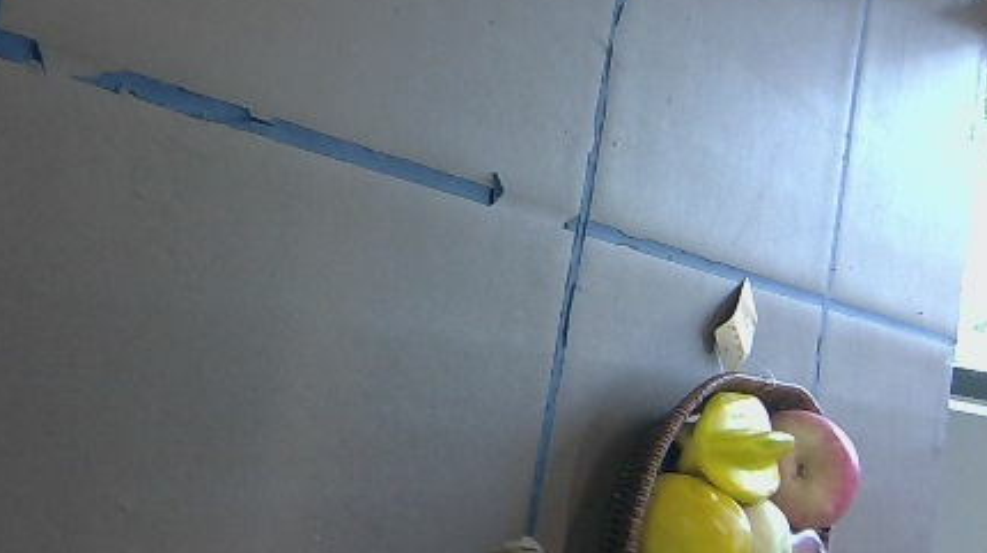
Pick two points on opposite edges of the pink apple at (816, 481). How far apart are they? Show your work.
Real span ≈ 7.8 cm
Opposite edges: (815, 413), (818, 525)
Span in pixels = √((818 - 815)² + (525 - 413)²) = 112 px
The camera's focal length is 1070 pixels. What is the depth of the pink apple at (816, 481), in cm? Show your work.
Distance = focal length × real span / span in pixels = 1070 × 7.8 / 112 = 74.5 cm
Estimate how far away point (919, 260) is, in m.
1.120
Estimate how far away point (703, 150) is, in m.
0.763
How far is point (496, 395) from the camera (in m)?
0.598
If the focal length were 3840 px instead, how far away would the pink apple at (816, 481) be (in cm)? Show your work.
Distance = focal length × real span / span in pixels = 3840 × 7.8 / 112 = 267.4 cm
